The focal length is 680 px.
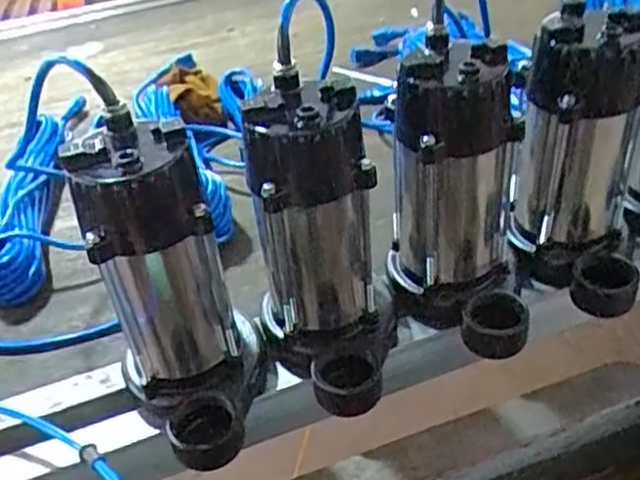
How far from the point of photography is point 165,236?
19.19 inches

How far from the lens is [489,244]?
0.632m

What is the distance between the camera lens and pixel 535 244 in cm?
68.2

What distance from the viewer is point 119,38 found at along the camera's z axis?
1.289m

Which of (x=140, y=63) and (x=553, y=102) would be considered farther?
(x=140, y=63)

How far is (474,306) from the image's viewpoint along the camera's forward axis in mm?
620

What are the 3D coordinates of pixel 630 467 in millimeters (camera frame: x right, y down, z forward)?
(261, 191, 575)

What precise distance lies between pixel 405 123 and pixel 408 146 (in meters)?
0.025

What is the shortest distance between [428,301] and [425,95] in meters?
0.194

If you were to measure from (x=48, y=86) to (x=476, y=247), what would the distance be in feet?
2.717

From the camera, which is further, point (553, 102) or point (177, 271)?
point (553, 102)

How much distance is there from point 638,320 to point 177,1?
4.381 ft

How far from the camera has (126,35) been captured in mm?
1261

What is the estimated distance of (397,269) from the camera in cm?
67.6

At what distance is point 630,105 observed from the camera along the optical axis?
1.891ft

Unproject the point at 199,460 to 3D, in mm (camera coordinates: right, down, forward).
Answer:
(-95, 174, 540)

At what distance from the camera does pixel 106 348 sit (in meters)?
0.657

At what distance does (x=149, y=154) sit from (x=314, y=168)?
4.64 inches

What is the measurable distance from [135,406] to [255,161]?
0.242 metres

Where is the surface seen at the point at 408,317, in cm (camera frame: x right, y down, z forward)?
(8.2, 7.2, 63.9)

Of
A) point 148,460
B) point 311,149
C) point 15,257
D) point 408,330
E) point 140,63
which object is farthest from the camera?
point 140,63

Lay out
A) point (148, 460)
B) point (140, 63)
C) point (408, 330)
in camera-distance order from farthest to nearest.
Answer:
point (140, 63)
point (408, 330)
point (148, 460)

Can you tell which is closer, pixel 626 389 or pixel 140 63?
pixel 626 389
